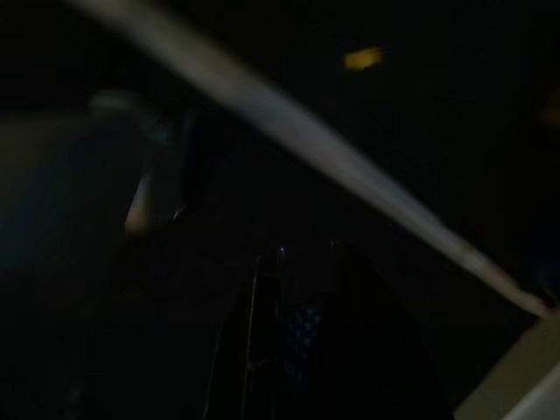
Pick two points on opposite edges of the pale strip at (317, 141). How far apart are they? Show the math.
True span ≈ 6.5 cm
Edge pixels: (305, 160), (328, 126)
Span in the image = √((328 - 305)² + (160 - 126)²) = 41 px
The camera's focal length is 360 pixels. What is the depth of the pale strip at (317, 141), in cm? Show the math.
Depth = focal length × true span / span in the image = 360 × 6.5 / 41 = 57.1 cm
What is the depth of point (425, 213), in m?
0.592
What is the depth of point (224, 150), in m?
0.560
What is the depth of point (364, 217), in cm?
58.8
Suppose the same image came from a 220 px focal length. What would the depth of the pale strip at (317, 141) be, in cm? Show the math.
Depth = focal length × true span / span in the image = 220 × 6.5 / 41 = 34.9 cm
